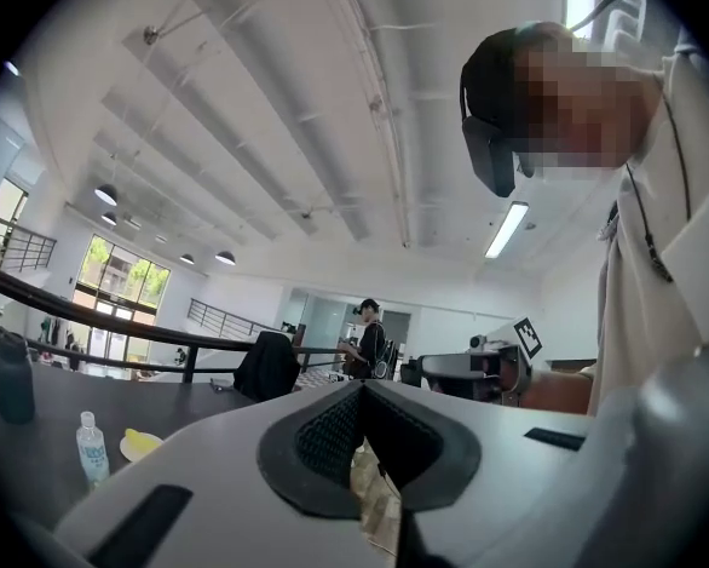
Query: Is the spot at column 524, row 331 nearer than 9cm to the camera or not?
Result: no
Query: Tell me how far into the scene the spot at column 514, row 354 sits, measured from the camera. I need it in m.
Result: I'd say 0.177m.
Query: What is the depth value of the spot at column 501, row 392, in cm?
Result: Somewhere near 17.0cm.
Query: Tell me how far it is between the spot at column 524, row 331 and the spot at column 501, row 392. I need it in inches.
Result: About 3.7in, straight-line.
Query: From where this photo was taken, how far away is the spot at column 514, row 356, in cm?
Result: Close to 17.6cm.
